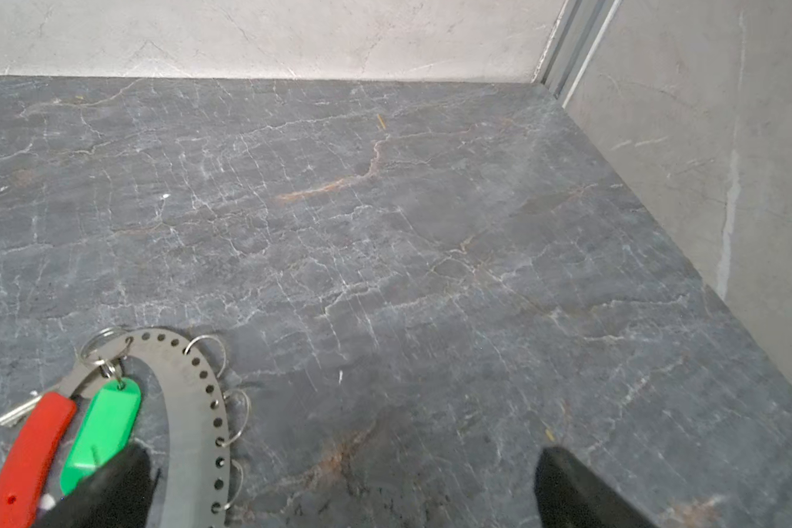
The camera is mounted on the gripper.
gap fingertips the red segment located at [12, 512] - 6.3 in
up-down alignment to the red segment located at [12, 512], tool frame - Down 3.1 in
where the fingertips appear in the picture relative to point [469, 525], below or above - Above
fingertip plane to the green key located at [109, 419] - 2.8 in
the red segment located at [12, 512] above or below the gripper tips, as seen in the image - Below
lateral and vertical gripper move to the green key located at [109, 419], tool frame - Left 4.3 in, then down 2.7 in
